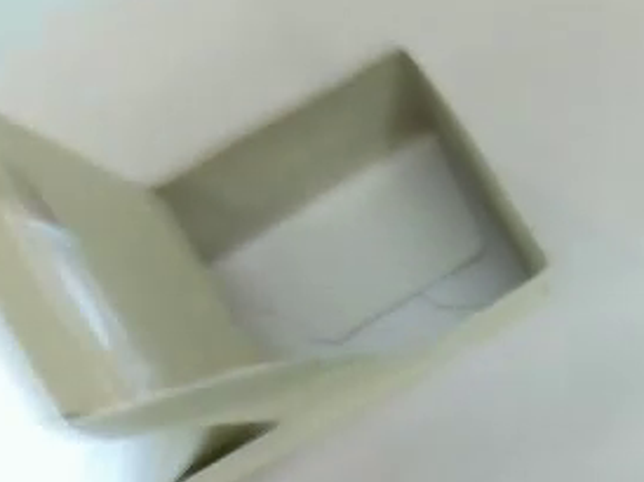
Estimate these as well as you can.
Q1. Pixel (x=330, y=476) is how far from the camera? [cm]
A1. 33.1 cm

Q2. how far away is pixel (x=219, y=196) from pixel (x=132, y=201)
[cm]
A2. 4.8 cm

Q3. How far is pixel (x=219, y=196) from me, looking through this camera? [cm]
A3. 30.2 cm

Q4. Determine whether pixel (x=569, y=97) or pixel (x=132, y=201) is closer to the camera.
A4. pixel (x=132, y=201)

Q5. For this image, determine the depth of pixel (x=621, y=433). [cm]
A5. 30.8 cm

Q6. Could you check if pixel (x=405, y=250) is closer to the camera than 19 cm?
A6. no

